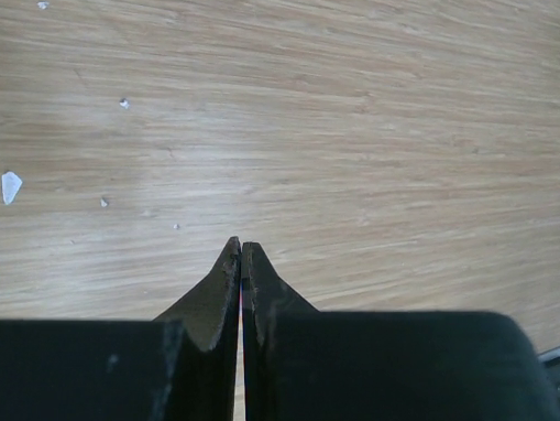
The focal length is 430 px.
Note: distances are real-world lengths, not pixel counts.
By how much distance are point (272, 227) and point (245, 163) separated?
50 millimetres

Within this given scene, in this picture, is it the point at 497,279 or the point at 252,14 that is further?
the point at 497,279

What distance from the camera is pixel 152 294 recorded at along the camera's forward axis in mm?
261

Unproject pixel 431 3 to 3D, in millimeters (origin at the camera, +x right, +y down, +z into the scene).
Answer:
(115, -157, 329)

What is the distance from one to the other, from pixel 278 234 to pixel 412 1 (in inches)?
7.77

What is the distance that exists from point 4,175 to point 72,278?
65mm

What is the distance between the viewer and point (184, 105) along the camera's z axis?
9.65 inches

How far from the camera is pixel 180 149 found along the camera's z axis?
250 mm

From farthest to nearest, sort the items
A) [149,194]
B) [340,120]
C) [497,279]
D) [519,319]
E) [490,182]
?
[519,319]
[497,279]
[490,182]
[340,120]
[149,194]

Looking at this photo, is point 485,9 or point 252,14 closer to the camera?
point 252,14

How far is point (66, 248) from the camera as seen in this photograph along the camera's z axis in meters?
0.228

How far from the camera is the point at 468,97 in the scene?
375 millimetres

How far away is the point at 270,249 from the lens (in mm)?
300

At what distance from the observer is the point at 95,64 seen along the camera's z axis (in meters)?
0.215

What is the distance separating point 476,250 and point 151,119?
33.8 cm

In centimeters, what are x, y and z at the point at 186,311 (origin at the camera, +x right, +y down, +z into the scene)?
(-1.8, 2.0, 8.4)

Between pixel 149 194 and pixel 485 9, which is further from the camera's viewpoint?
pixel 485 9

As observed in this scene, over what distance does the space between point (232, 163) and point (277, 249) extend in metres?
0.071

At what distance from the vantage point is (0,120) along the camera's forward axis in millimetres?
198

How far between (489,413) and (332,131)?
284mm

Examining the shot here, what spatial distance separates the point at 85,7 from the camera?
8.12 inches

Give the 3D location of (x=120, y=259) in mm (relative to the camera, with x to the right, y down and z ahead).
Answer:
(-92, 28, 245)

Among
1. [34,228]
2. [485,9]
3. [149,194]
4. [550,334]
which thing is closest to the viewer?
[34,228]
